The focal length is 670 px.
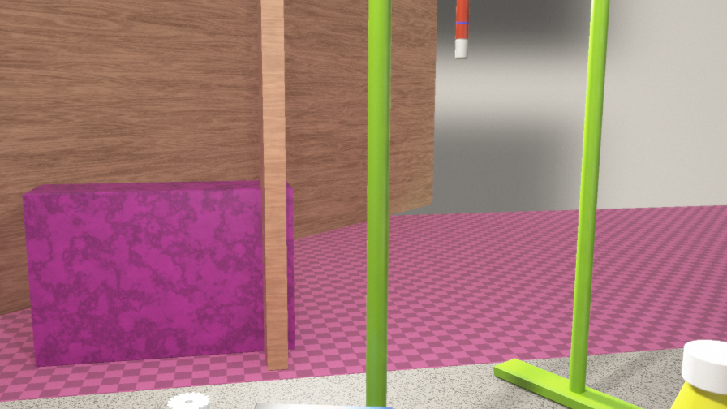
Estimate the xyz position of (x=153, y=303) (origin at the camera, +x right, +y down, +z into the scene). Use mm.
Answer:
(-711, 337, 2286)

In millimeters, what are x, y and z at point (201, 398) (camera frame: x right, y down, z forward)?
(-134, 161, 560)

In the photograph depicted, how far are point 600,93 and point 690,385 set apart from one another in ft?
0.957

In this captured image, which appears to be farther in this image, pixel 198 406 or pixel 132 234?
pixel 132 234

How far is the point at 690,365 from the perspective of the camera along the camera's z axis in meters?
0.296

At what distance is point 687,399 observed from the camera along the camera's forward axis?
0.980 feet

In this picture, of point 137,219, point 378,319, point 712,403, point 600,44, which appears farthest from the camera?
point 137,219

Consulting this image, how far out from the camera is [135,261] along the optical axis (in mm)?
2252

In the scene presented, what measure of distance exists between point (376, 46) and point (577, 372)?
1.125 ft

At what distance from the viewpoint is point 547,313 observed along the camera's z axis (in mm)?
2827

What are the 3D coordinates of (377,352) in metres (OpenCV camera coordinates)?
(0.009, 0.093, 0.424)

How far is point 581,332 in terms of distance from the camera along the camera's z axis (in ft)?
1.858

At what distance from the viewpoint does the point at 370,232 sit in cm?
41.3

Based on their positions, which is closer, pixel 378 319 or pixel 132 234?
pixel 378 319

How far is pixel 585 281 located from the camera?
1.834 ft

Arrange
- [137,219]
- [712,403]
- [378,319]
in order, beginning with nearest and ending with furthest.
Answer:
1. [712,403]
2. [378,319]
3. [137,219]

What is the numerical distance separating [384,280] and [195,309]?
2015mm

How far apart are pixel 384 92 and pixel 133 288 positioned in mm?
2054

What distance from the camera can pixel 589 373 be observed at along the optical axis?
645mm

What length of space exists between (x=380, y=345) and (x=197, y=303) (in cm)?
199.5

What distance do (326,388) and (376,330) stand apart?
8.32 inches

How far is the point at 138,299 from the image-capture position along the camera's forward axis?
2.273m
